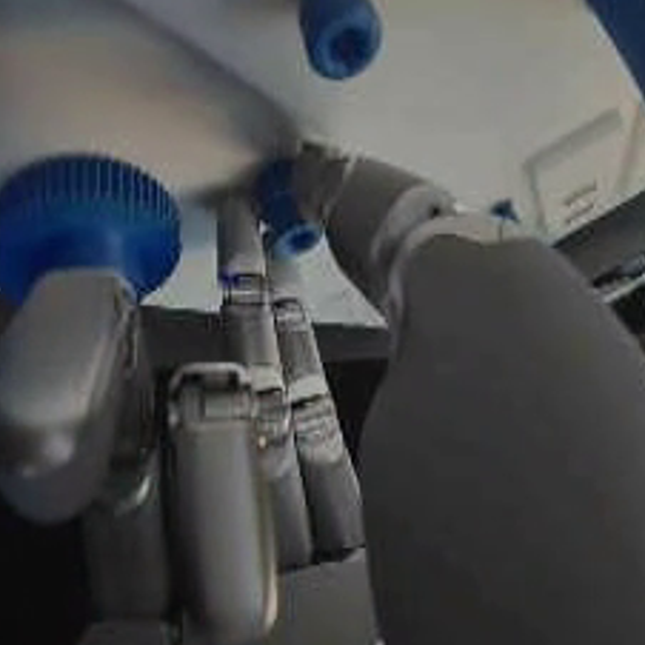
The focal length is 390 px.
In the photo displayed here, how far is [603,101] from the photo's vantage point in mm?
127

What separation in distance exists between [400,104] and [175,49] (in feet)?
0.20

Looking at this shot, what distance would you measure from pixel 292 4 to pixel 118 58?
39mm

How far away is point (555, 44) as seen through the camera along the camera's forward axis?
0.09 meters

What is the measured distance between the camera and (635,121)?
5.64 inches

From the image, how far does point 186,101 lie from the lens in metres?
0.09

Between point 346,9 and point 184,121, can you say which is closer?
point 346,9

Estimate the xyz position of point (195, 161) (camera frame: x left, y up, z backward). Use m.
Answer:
(0.038, 0.038, -0.107)

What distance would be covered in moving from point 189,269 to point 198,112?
0.245ft

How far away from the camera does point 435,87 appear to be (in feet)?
0.31

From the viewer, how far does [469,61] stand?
0.293 feet

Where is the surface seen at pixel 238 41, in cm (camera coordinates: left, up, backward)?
(1.8, 4.4, -6.9)

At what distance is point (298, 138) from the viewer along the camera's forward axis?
0.11m

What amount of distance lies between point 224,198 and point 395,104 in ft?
0.20

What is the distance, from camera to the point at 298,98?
86mm

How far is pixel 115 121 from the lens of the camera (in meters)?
0.09

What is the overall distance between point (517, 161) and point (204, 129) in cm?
13.8

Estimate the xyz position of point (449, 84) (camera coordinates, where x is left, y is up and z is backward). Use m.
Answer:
(-0.034, 0.054, -0.096)
